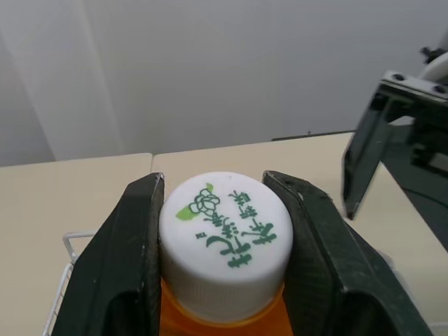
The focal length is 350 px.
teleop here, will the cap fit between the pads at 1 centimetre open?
Nope
